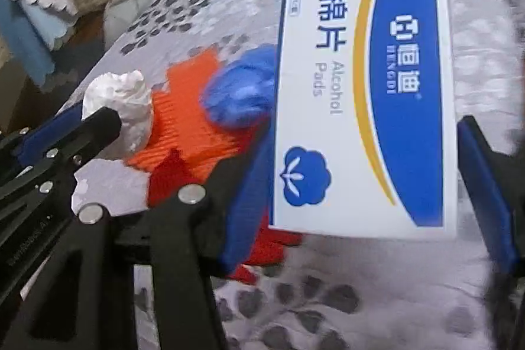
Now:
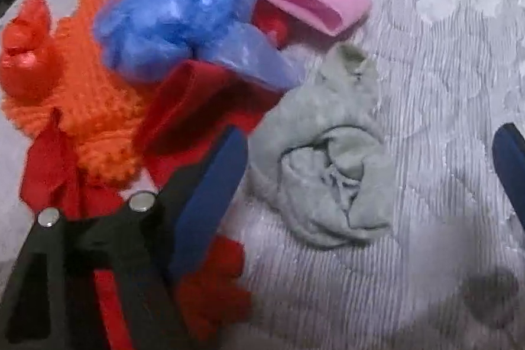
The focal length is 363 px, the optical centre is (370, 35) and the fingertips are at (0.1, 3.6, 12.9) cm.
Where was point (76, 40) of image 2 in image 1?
[178, 105]
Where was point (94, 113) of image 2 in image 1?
[202, 148]
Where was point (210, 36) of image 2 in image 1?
[274, 102]
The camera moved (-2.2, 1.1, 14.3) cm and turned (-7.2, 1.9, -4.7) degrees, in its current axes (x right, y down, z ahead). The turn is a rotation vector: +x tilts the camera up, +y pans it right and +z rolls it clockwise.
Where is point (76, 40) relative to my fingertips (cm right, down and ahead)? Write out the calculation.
In image 1: (178, 105)
Lens distortion: too large to triangulate
Depth by eye ≈ 16.8 cm
Right of the camera ≈ -18.0 cm
Down from the camera ≈ 0.3 cm
Offset = (right, down, depth) - fingertips = (-18.0, 0.3, 16.8) - (0.1, 3.6, 12.9) = (-18.1, -3.3, 3.9) cm
Would closing now pinch that exact spot? no
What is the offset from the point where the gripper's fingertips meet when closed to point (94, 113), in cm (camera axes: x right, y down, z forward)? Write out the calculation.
In image 1: (202, 148)
Lens distortion: too large to triangulate
Depth by eye ≈ 13.7 cm
Right of the camera ≈ -13.6 cm
Down from the camera ≈ 3.8 cm
Offset = (right, down, depth) - fingertips = (-13.6, 3.8, 13.7) - (0.1, 3.6, 12.9) = (-13.7, 0.2, 0.8) cm
Would closing now pinch that exact spot? no
